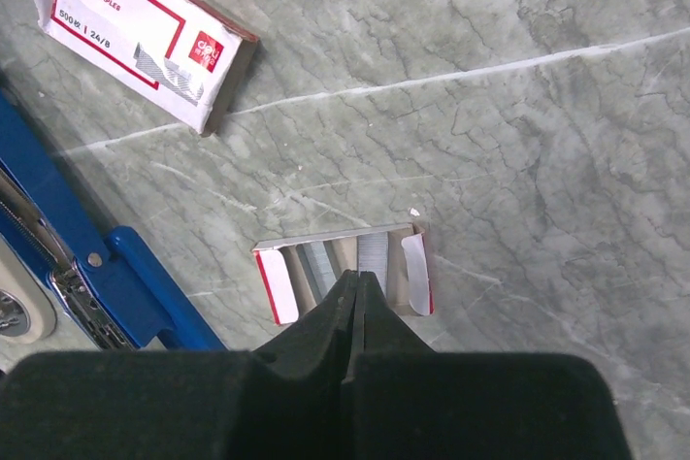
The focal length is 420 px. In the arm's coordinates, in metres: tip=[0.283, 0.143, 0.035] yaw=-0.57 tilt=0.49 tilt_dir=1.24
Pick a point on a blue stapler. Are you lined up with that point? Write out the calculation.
Blue stapler: at (36, 261)
Spot straight below the gripper: (369, 246)
Offset right in the picture ≈ -0.133 m
Offset up in the picture ≈ -0.003 m
Picture right, in the arm's axes = (cos(yaw), sin(yaw)) = (cos(-0.57), sin(-0.57)) = (0.842, -0.540)
Picture up, in the arm's axes = (-sin(yaw), cos(yaw)) = (0.540, 0.842)
Move = offset right * picture right + offset up * picture up = -0.133 * (0.842, -0.540) + (-0.003) * (0.540, 0.842) = (-0.114, 0.069) m
Goal = tip + move = (0.283, 0.143) + (-0.114, 0.069) = (0.169, 0.212) m
Length of the move = sqrt((-0.114)^2 + 0.069^2) = 0.133 m
Lined up (within 0.02 m)? 0.133 >= 0.02, so no
